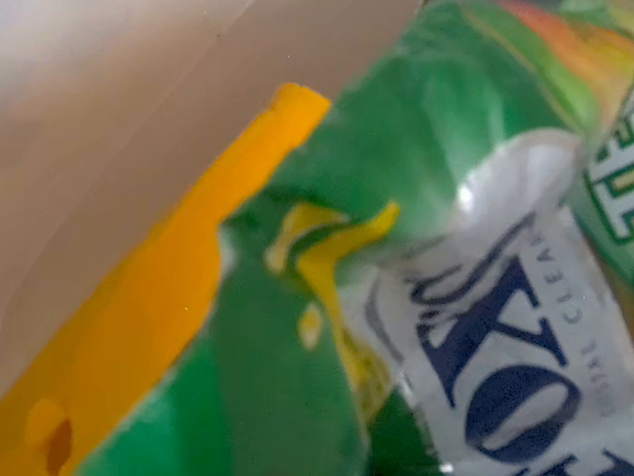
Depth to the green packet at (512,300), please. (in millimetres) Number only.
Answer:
85
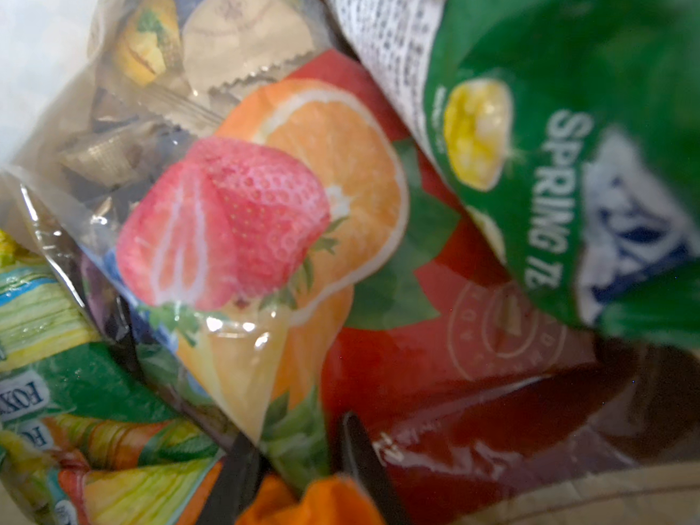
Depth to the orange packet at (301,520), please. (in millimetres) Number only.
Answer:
61
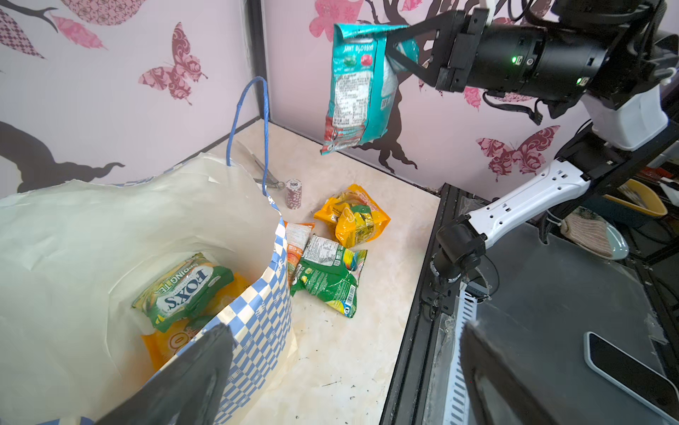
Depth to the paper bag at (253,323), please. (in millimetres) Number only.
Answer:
226
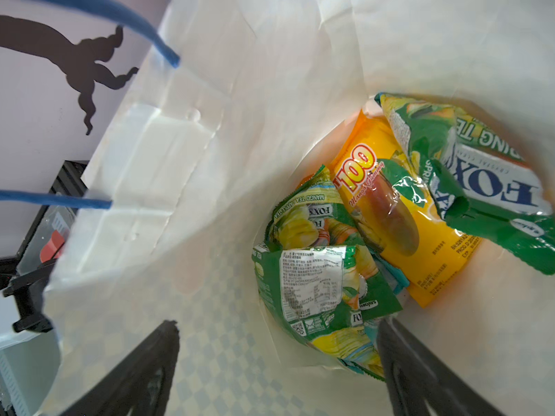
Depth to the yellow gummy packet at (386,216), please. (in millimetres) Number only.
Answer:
255
